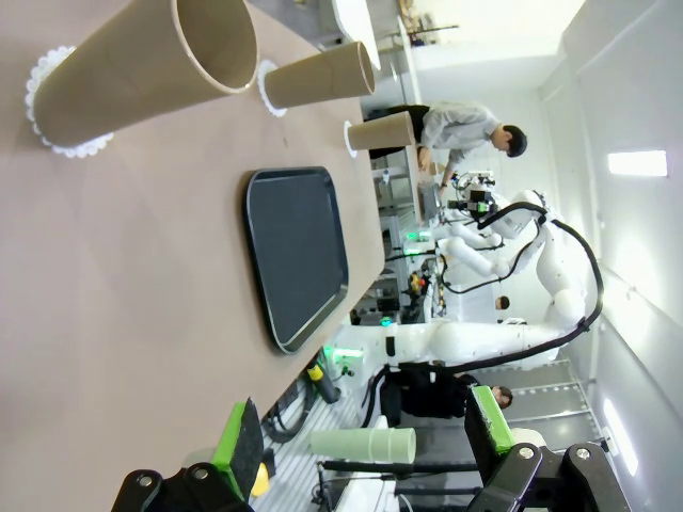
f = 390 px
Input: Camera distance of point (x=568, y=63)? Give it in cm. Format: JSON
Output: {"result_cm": 305.3}
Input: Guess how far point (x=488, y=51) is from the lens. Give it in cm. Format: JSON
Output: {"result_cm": 336.5}
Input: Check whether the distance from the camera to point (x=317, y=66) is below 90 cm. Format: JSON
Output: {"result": true}
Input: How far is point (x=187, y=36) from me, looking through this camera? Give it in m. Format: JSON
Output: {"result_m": 0.220}
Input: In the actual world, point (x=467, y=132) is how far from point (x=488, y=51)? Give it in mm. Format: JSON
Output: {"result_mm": 1897}
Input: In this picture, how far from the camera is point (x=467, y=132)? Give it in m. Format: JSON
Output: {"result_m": 2.229}
